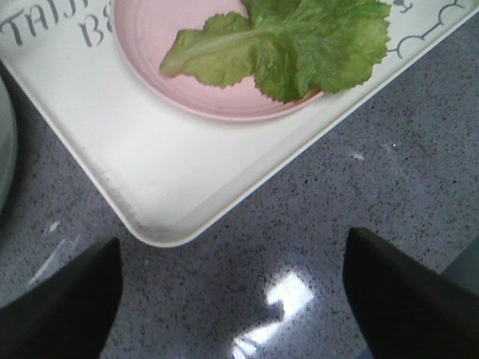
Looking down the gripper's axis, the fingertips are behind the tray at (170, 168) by 16.1 centimetres.
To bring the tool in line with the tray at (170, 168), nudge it left.
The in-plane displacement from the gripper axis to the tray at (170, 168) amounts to 4.4 centimetres to the left and 3.5 centimetres down.
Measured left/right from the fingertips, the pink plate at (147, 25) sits 6.9 centimetres to the left.
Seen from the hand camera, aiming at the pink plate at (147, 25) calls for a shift up.
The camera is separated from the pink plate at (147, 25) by 32.4 centimetres.
